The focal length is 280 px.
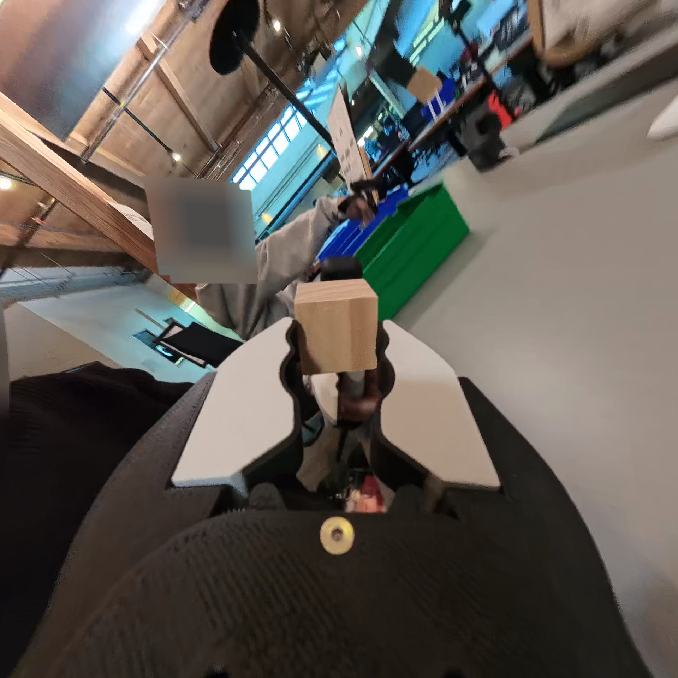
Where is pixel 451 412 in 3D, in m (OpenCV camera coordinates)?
(0.032, 0.021, 0.081)

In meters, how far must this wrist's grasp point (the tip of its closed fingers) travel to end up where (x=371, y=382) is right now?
0.19

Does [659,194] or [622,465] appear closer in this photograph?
[622,465]

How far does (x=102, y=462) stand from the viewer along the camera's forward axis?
0.28 m

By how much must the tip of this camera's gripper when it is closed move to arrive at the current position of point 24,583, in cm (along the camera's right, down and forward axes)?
(-20.5, 16.7, 4.0)

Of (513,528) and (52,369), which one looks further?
(52,369)

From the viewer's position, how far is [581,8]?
0.879 feet

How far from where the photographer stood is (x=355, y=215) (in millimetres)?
868

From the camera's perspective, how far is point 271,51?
462.8cm

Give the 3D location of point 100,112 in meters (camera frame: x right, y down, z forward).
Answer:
(-2.549, -2.417, 3.040)

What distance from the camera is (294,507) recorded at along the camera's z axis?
36.9 cm

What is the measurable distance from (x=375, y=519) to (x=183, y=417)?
5.6 centimetres

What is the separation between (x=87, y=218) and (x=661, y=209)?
2413 mm

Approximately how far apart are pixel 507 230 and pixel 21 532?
60.2 cm

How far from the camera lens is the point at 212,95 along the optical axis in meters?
4.37

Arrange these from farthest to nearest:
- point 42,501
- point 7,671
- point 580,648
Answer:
point 42,501 > point 7,671 > point 580,648

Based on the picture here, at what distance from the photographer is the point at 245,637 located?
4.0 cm

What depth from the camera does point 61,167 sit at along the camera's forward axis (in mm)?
1613

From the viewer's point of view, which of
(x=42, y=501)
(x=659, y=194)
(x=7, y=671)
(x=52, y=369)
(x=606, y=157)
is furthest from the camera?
(x=52, y=369)

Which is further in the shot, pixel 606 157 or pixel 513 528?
pixel 606 157

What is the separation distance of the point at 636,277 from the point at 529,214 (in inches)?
8.66

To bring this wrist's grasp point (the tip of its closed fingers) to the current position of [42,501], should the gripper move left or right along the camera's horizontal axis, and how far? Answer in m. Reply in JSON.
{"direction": "left", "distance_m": 0.234}

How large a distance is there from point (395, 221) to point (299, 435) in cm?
69.2

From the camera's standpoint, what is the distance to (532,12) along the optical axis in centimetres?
31.3

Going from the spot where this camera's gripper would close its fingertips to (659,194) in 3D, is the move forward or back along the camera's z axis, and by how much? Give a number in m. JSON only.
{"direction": "forward", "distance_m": 0.112}

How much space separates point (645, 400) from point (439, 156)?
5.76 meters

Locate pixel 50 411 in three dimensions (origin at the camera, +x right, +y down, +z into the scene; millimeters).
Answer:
(-304, 76, 300)
